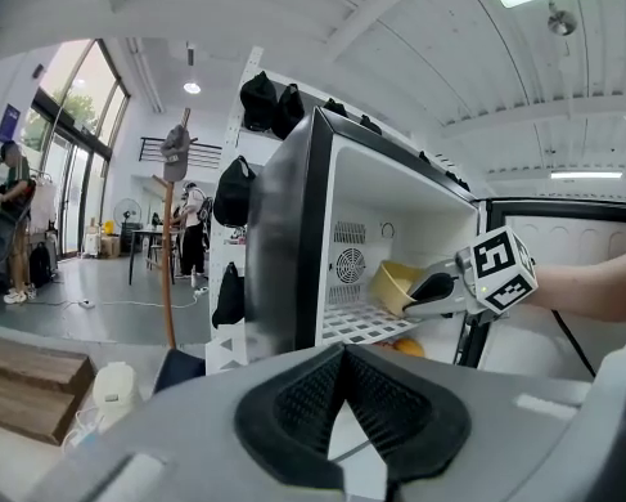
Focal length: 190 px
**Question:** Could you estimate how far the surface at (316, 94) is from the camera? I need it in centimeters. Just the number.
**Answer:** 82.6

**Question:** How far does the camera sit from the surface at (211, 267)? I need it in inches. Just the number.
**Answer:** 27.9

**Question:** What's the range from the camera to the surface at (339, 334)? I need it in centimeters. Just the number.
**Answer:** 28.3

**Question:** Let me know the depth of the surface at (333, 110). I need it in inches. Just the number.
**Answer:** 32.0

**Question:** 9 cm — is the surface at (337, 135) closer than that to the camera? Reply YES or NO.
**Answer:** NO

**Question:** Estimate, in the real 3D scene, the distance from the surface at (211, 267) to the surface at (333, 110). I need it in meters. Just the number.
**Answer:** 0.883

